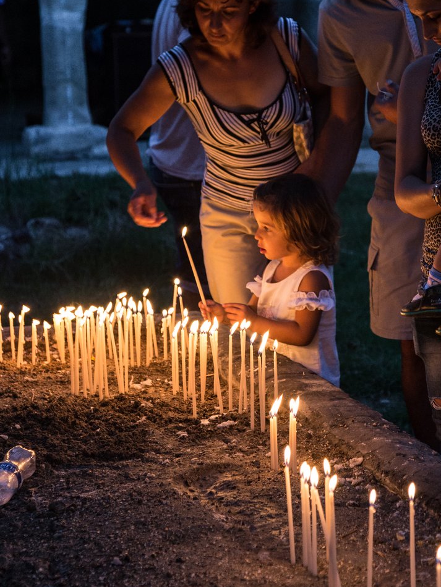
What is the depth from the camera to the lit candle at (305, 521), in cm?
241.0
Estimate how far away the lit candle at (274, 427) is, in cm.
298.2
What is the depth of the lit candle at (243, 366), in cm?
350.0
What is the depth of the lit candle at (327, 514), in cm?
227.0
